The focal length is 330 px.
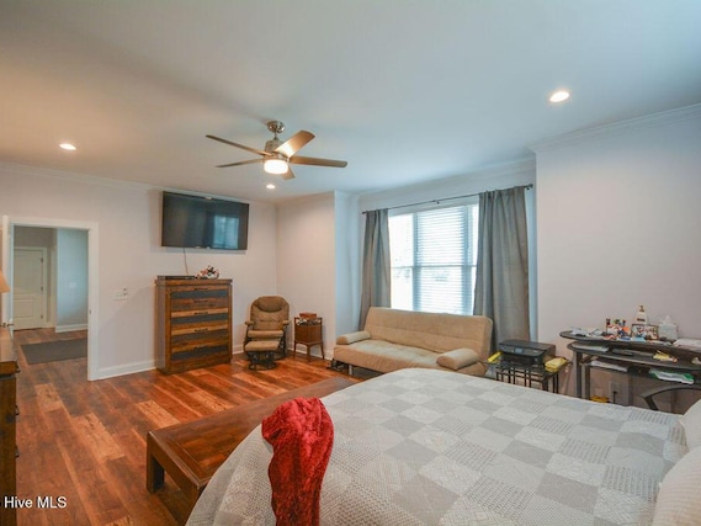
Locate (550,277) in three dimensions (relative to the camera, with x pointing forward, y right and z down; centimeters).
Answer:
(317, 191, 14)

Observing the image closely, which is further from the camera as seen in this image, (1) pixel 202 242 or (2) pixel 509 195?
(1) pixel 202 242

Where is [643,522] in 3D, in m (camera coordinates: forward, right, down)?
(0.91, 0.80, 0.71)

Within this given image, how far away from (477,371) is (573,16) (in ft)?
10.1

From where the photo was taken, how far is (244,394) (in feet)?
12.1

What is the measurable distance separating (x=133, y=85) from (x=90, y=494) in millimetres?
2638

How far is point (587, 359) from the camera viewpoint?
2.78 metres

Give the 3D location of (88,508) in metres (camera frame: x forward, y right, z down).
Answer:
(1.92, -1.56, 1.45)

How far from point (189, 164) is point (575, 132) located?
3.95 metres

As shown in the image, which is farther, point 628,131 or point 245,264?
point 245,264

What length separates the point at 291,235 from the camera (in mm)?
5903

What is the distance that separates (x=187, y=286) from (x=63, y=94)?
2.85 metres

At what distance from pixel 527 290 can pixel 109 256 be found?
5.27 metres

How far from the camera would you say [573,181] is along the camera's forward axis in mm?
3066

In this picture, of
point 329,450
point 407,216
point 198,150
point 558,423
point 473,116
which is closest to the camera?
point 329,450

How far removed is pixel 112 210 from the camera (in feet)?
14.5

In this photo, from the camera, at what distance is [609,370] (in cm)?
258

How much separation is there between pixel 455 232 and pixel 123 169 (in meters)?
4.22

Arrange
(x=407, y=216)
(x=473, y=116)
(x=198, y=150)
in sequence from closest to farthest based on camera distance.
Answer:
1. (x=473, y=116)
2. (x=198, y=150)
3. (x=407, y=216)

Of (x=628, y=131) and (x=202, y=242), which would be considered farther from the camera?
(x=202, y=242)

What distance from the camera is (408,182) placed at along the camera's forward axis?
472cm

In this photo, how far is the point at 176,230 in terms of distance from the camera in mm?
4834

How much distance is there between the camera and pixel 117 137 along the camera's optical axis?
2952 mm
